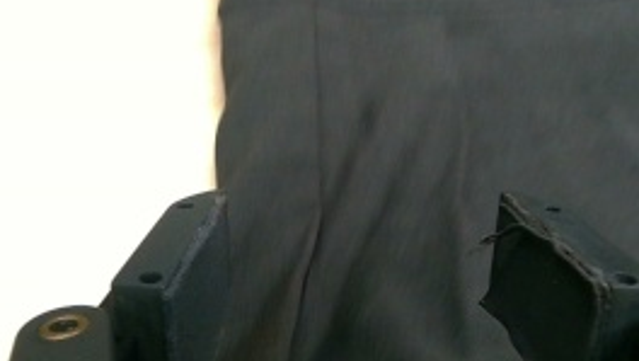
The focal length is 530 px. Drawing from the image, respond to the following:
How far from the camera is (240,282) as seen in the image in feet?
0.469

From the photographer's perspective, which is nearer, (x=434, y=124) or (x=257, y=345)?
(x=257, y=345)

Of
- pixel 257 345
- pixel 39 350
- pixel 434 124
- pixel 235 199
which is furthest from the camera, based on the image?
pixel 434 124

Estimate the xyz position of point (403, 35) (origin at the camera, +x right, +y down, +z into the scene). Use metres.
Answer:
(0.033, -0.057, 0.211)

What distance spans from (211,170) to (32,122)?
0.059m

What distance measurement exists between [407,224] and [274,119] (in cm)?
5.6

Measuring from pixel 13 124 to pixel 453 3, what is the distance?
0.575 ft

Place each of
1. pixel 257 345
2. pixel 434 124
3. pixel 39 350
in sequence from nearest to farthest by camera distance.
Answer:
pixel 39 350 < pixel 257 345 < pixel 434 124

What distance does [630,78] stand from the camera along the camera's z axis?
21.3cm

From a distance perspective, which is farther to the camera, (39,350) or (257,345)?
(257,345)

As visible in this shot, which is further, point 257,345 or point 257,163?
point 257,163

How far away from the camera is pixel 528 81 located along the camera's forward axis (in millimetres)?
205

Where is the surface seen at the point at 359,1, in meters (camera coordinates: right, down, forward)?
(0.016, -0.073, 0.220)

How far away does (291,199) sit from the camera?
16.1cm

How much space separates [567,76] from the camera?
0.209 meters

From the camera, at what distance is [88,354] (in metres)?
0.062

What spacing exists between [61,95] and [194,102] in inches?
1.70

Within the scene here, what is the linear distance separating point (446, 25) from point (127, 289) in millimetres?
184

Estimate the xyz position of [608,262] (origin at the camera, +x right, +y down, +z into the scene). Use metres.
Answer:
(0.043, 0.012, 0.077)

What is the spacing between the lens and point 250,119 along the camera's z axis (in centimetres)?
17.6

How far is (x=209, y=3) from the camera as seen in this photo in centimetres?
20.9

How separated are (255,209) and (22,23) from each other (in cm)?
11.4

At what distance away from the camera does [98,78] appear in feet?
0.591
